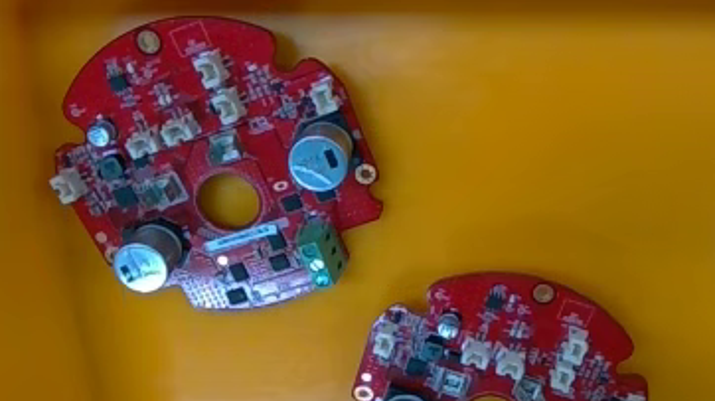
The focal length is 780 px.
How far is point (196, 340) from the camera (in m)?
0.26
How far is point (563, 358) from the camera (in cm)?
24.0
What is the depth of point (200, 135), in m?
0.22
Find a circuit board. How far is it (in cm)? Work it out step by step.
Pixel: (153, 119)
Opposite edges: (56, 161), (374, 161)
Size in pixels = 374 - 56 = 318 px
True size ~ 9.4 cm
Distance = focal length * true size / size in pixels = 780 * 9.4 / 318 = 23.1 cm
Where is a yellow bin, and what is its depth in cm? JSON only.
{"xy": [682, 0], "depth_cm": 21.7}
